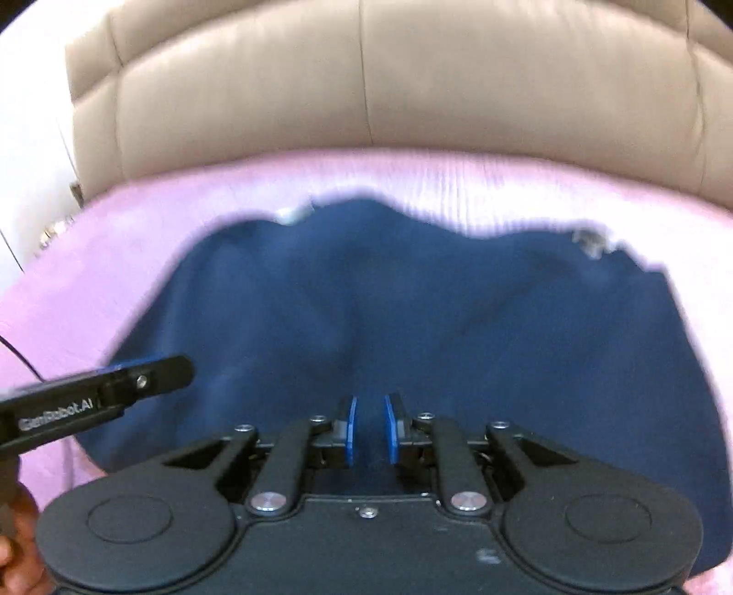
### Which one's further back, the surface at [289, 168] or the surface at [506, 190]?
Out of the surface at [289, 168] and the surface at [506, 190], the one further from the camera is the surface at [289, 168].

### Which is the more distant of the surface at [424, 167] and the surface at [508, 201]?
In terms of distance to the camera, between the surface at [424, 167] and the surface at [508, 201] the larger belongs to the surface at [424, 167].

### What is the distance between the camera and the surface at [440, 134]? A rough figure will do.
In this image, the depth of the surface at [440, 134] is roughly 21 inches.

### How much distance separates the camera from the surface at [364, 27]? A rough figure will do.
The distance between the lens and the surface at [364, 27] is 17 inches.

### Tell me the distance between the camera and the surface at [106, 290]. A rough figure will do.
The z-distance from the camera to the surface at [106, 290] is 16 inches.

### Checking: how far is the surface at [106, 290] from the surface at [424, 167]? A rough figure will do.
Straight-line distance, the surface at [106, 290] to the surface at [424, 167]: 21 inches.

